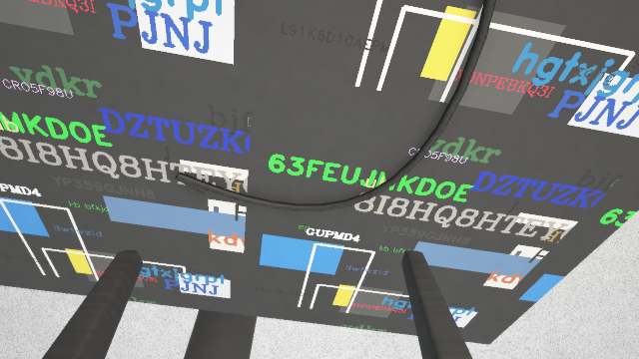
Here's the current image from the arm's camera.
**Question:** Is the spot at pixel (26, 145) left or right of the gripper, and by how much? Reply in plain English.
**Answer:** Lining my fingers up with the spot at pixel (26, 145) takes a sideways move of 142 mm to the left.

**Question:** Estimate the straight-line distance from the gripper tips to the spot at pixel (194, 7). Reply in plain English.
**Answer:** The Euclidean distance from the gripper fingertips to the spot at pixel (194, 7) is 107 mm.

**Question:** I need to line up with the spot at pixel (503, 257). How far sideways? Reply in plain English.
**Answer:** The off-center distance of the spot at pixel (503, 257) from the gripper centerline is 147 mm to the right.

